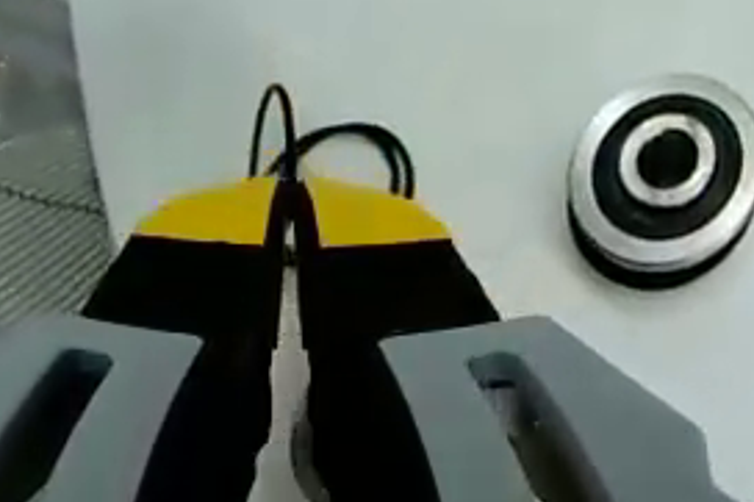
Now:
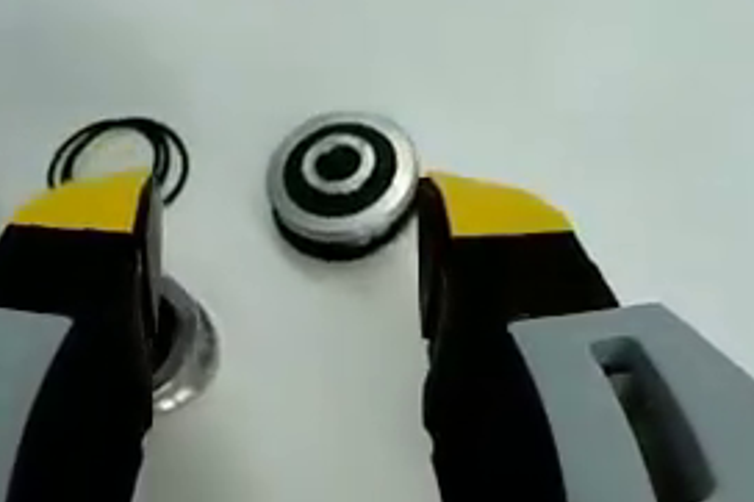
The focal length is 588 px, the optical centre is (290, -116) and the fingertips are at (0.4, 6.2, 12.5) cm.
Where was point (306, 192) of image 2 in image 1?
[622, 202]
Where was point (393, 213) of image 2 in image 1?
[739, 222]
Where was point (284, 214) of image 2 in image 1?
[587, 229]
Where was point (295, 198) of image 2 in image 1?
[606, 209]
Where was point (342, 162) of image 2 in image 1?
[673, 159]
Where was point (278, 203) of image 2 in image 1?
[581, 214]
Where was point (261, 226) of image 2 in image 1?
[552, 246]
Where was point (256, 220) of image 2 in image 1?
[543, 239]
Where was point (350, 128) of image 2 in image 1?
[676, 104]
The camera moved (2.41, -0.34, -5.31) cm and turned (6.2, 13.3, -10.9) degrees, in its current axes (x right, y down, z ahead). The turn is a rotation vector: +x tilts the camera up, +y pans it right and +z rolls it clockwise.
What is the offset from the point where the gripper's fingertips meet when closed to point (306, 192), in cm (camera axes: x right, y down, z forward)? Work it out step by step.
Match in image 1: (622, 202)
Lens distortion: too large to triangulate
Depth ≈ 13.9 cm
Right of the camera ≈ 0.4 cm
Down from the camera ≈ 8.1 cm
Offset = (right, down, depth) - fingertips = (0.4, 8.1, 13.9) - (0.4, 6.2, 12.5) = (0.0, 1.9, 1.4) cm
Between the fingers? no
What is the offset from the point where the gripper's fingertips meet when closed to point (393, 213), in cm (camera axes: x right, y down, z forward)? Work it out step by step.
Match in image 1: (739, 222)
Lens distortion: too large to triangulate
Depth ≈ 13.0 cm
Right of the camera ≈ 2.6 cm
Down from the camera ≈ 8.3 cm
Offset = (right, down, depth) - fingertips = (2.6, 8.3, 13.0) - (0.4, 6.2, 12.5) = (2.2, 2.1, 0.5) cm
Between the fingers? no
